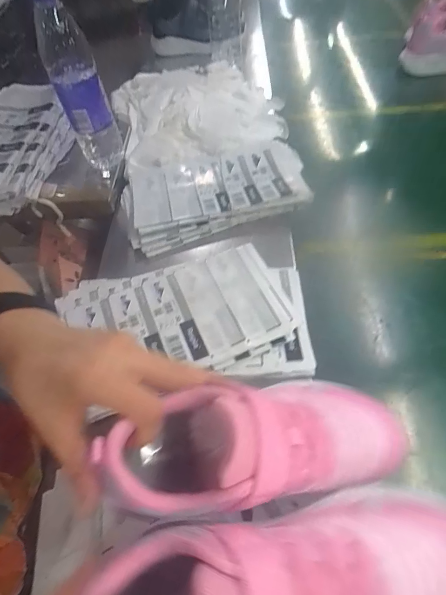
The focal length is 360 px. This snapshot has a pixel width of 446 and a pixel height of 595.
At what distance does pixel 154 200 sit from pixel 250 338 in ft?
0.912

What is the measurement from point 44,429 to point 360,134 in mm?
879

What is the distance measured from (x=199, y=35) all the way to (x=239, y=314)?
720mm

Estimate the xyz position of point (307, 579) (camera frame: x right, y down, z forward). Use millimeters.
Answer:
(39, 131, 162)

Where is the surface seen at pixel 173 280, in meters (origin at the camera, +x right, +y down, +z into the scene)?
(-0.063, -0.022, 0.448)

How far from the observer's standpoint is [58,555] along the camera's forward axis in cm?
28.4

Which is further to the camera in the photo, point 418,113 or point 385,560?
point 418,113

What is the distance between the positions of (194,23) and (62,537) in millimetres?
981

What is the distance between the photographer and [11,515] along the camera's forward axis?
0.292m

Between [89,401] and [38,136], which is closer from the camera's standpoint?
[89,401]

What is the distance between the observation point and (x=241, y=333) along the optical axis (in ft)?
1.291

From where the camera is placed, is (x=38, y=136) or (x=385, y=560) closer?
(x=385, y=560)

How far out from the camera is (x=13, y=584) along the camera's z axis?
249mm

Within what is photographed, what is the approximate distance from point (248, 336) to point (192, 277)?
0.369 ft

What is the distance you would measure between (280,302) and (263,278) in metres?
0.044

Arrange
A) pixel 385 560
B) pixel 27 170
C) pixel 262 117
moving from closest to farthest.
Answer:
pixel 385 560
pixel 27 170
pixel 262 117

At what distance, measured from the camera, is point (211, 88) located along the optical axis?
0.688 metres

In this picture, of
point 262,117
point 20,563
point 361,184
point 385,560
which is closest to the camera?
point 385,560

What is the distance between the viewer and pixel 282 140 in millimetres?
624

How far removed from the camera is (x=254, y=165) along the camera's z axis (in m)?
0.571

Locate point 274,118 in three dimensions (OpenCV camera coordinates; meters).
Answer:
(0.094, -0.328, 0.660)

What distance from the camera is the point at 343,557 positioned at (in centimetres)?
17.3

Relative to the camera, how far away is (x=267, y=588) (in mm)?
154
